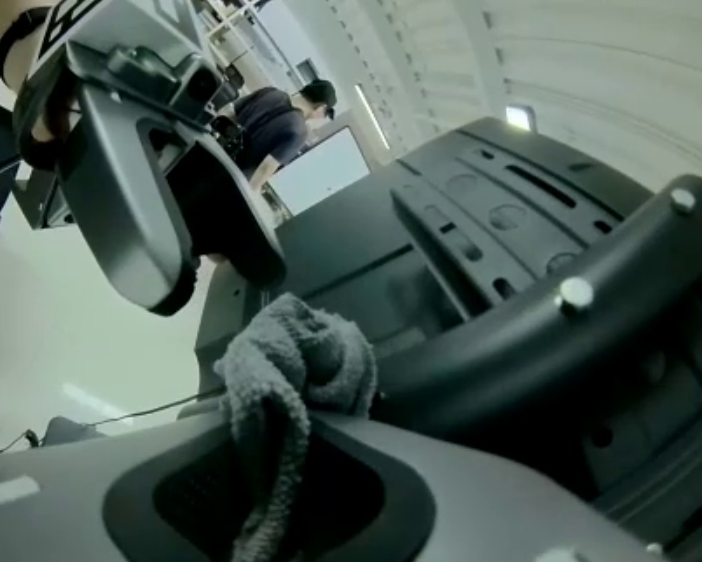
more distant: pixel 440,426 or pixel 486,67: pixel 486,67
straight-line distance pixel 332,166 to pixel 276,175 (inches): 21
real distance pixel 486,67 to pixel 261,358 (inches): 99
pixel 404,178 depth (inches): 19
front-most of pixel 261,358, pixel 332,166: pixel 261,358
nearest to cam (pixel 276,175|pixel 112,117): pixel 112,117
